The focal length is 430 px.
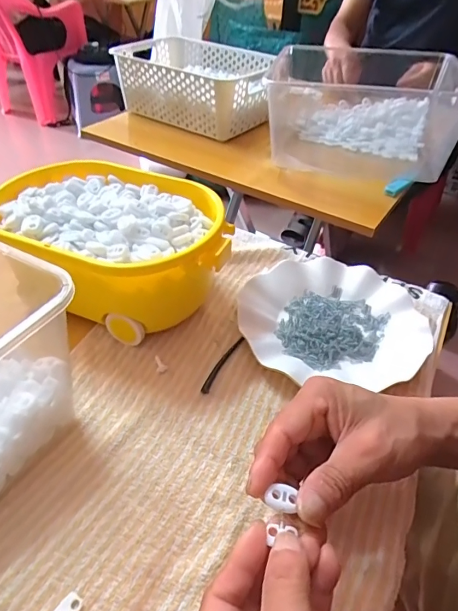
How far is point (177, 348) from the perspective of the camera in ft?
1.37

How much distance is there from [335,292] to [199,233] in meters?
0.17

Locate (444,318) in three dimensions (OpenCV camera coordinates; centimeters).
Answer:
(23.6, 1.4, 46.8)

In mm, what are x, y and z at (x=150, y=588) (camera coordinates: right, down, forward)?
(-51, 182, 274)

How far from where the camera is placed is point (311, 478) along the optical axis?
255mm

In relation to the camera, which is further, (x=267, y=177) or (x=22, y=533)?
(x=267, y=177)

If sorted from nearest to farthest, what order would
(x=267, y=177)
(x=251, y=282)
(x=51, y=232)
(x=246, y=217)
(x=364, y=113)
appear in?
(x=51, y=232) < (x=251, y=282) < (x=267, y=177) < (x=364, y=113) < (x=246, y=217)

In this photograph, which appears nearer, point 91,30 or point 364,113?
point 364,113

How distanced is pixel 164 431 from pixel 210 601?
15.0 centimetres

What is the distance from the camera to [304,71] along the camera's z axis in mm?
846

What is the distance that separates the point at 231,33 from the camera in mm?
1355

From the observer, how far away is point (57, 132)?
81.12 inches

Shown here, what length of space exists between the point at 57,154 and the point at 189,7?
946mm

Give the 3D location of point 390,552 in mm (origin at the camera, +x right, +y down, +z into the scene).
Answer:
(107, 164, 283)

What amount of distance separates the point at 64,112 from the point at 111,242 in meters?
2.10

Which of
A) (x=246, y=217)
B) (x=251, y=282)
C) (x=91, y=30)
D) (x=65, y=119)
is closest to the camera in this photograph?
(x=251, y=282)

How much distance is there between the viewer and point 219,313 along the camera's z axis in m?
0.45

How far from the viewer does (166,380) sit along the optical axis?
39.3 cm

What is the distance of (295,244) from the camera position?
143.5 centimetres

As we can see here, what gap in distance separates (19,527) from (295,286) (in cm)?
33.5

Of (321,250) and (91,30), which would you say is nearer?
(321,250)

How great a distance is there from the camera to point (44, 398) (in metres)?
0.30

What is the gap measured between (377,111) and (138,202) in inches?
23.95
